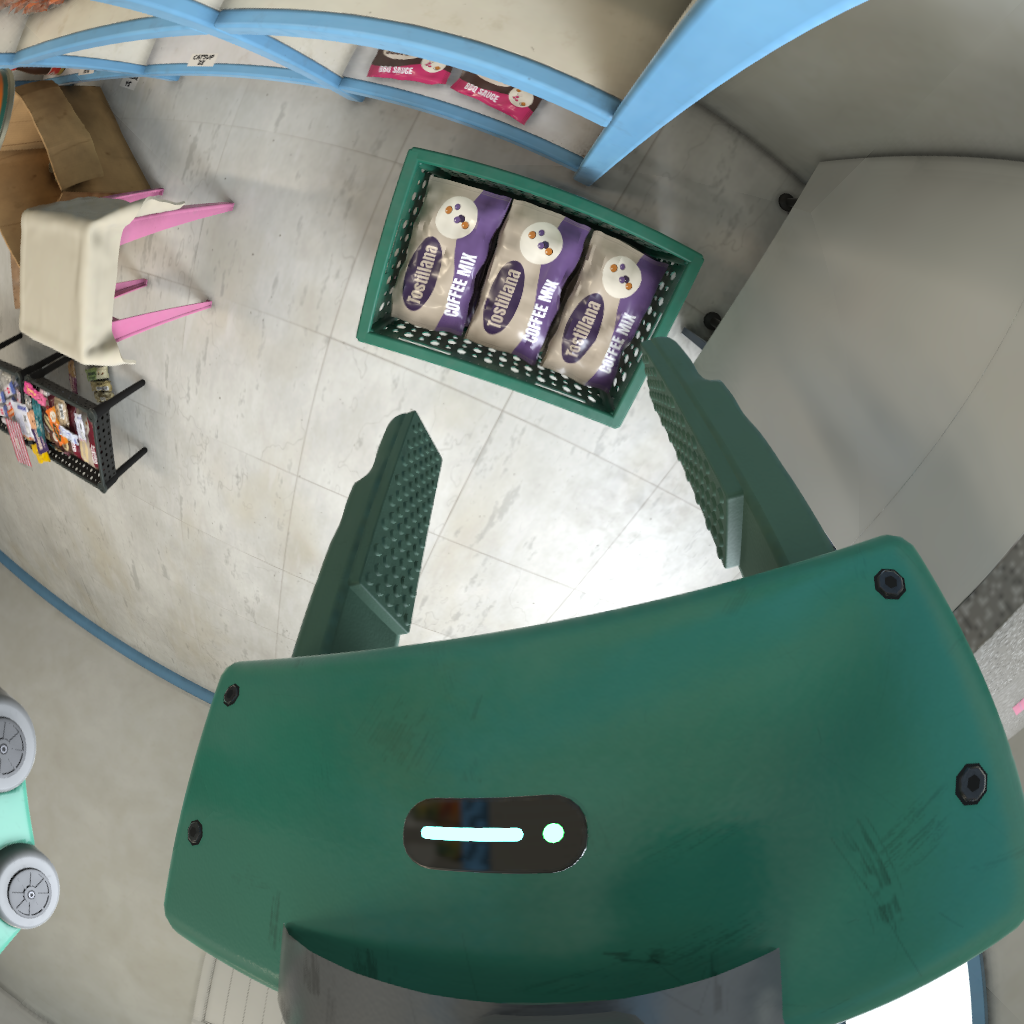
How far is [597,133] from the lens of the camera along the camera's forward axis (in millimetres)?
553

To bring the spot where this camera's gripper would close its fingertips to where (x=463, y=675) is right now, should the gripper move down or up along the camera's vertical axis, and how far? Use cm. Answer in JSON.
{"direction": "down", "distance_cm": 5.8}

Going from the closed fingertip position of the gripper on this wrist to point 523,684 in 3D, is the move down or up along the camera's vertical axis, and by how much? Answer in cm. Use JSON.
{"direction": "down", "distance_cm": 5.7}

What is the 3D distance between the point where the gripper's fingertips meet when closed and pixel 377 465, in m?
0.056

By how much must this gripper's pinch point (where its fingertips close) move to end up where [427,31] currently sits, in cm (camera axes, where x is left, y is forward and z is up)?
(8.7, 9.4, 41.9)

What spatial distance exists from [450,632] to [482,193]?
1.355 meters

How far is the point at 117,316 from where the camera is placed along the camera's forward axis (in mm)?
860

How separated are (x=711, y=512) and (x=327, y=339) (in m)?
1.063

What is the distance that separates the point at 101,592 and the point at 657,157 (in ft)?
9.977

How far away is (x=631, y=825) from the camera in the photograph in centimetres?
3.2

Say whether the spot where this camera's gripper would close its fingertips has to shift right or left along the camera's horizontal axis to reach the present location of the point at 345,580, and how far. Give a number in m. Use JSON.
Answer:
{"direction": "left", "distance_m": 0.042}

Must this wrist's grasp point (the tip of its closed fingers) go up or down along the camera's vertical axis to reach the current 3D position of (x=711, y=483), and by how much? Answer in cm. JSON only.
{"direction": "down", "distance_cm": 3.3}

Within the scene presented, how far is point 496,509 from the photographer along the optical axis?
120.7cm

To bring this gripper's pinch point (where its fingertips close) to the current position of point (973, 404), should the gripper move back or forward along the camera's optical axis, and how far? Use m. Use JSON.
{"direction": "forward", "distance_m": 0.086}

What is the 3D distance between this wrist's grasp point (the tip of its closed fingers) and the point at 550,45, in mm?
410

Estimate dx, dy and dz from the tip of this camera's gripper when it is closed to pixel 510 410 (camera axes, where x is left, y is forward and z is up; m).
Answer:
(0.011, 0.892, 0.203)

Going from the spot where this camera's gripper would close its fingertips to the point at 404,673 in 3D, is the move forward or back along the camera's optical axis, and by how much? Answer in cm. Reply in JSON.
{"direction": "back", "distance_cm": 8.9}

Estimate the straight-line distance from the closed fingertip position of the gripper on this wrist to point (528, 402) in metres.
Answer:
0.905

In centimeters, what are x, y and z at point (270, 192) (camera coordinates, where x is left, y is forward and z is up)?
(55.0, 71.5, 72.7)

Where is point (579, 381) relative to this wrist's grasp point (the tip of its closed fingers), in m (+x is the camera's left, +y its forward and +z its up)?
(-0.119, 0.652, 0.205)
